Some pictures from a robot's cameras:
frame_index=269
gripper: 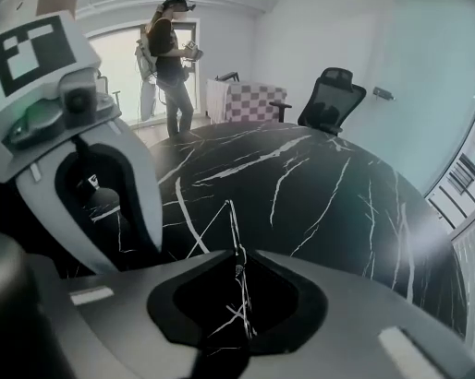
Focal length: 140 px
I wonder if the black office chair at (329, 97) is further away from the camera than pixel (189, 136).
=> Yep
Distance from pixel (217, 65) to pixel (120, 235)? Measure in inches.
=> 121.0 in
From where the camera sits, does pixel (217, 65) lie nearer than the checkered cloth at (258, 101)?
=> Nope
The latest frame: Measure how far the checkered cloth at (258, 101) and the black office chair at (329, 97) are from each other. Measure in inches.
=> 27.3 in
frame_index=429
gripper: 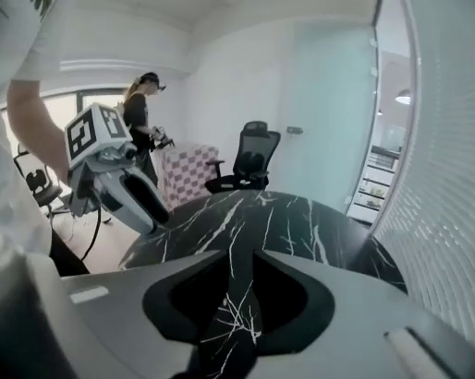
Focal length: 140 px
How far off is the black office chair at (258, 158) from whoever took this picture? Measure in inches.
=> 61.1 in
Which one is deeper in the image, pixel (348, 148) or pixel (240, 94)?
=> Pixel (240, 94)
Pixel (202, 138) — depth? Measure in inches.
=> 99.1 in
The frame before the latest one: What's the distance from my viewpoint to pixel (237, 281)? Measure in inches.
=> 5.2 in
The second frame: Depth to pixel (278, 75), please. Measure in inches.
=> 54.1 in
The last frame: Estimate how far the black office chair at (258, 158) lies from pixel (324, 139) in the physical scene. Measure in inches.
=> 32.1 in
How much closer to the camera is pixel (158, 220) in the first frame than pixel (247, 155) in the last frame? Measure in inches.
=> 60.0 in
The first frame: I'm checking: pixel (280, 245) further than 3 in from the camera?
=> Yep
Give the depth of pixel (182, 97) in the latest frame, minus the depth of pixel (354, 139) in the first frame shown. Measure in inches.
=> 53.7 in
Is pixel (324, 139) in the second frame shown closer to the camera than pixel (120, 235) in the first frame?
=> Nope
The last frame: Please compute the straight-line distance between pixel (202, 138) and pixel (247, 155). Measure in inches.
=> 52.3 in
